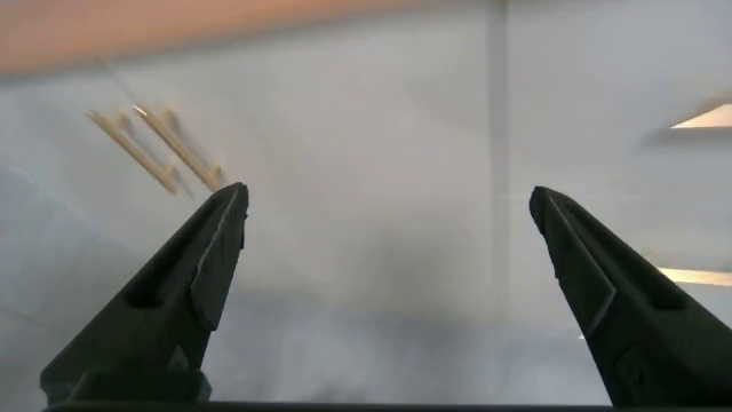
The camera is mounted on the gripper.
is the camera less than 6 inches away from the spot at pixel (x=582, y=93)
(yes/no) No.
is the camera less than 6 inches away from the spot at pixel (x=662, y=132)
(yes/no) No.
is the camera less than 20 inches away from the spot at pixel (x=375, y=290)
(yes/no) No.
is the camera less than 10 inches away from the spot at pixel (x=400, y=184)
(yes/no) No.
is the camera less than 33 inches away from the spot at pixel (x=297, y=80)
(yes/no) Yes.
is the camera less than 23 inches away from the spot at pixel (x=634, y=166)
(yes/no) Yes.
